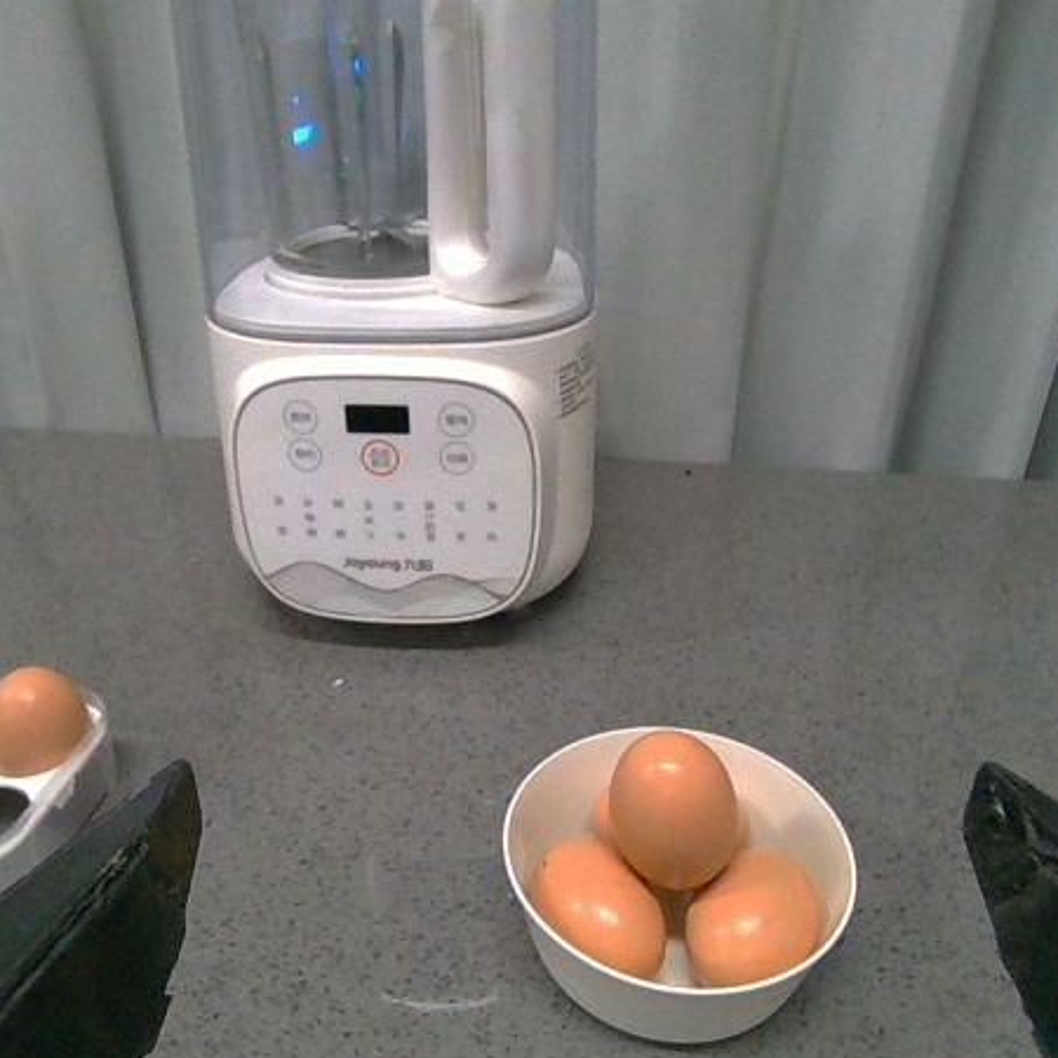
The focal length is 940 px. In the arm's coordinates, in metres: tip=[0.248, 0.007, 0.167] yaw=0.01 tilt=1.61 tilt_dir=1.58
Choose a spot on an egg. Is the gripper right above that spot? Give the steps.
Egg: at (671, 807)
Where the gripper would land: below the picture
Gap right in the picture ≈ 0.047 m
Gap up in the picture ≈ 0.154 m
Picture right, in the arm's axes = (cos(yaw), sin(yaw)) = (cos(0.01), sin(0.01)) = (1.000, 0.010)
Picture up, in the arm's axes = (-sin(yaw), cos(yaw)) = (-0.010, 1.000)
Move = gap right · picture right + gap up · picture up = 0.047 · (1.000, 0.010) + 0.154 · (-0.010, 1.000) = (0.045, 0.154) m
Goal = tip + move = (0.248, 0.007) + (0.045, 0.154) = (0.293, 0.161) m
Distance to move = √(0.045² + 0.154²) = 0.160 m
Lined up (within 0.02 m)? 0.160 ≥ 0.02, so no
